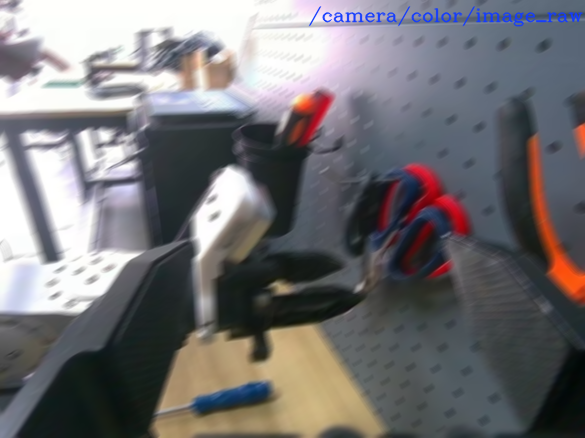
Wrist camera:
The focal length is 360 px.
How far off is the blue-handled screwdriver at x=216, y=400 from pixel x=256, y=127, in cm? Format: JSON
{"estimate_cm": 30.9}
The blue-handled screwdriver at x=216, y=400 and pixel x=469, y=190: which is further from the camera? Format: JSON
{"estimate": "blue-handled screwdriver at x=216, y=400"}
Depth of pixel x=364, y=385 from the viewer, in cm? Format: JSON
{"estimate_cm": 41.3}
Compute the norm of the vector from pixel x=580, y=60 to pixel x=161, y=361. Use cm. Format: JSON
{"estimate_cm": 22.0}
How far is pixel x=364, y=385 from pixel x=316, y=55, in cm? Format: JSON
{"estimate_cm": 38.6}
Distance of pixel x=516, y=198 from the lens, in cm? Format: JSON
{"estimate_cm": 15.6}
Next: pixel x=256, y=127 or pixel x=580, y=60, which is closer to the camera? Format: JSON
{"estimate": "pixel x=580, y=60"}
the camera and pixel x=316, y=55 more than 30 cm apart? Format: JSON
{"estimate": true}
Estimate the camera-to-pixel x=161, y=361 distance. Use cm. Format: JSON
{"estimate_cm": 8.0}
